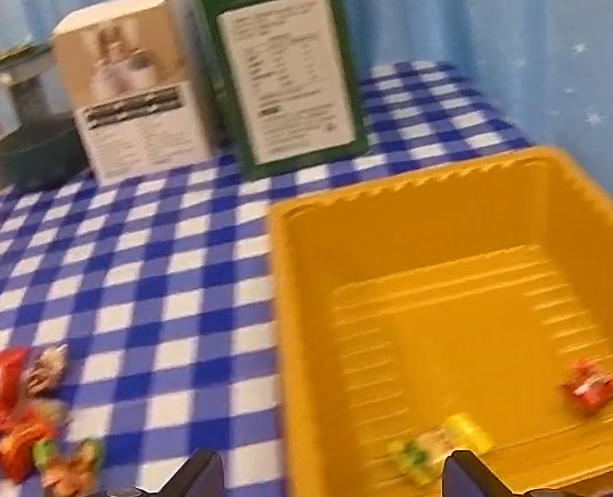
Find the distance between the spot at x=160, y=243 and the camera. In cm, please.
58.1 centimetres
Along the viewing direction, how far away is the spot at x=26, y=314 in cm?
53.5 centimetres
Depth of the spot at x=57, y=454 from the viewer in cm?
37.9 centimetres
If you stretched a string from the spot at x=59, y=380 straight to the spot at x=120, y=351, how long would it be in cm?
5.0 centimetres
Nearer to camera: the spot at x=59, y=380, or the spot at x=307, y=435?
the spot at x=307, y=435
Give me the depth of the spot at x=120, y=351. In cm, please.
46.8 centimetres
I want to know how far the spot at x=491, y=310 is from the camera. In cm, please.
42.5 centimetres
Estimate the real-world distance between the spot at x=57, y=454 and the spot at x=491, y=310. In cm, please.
29.4 centimetres
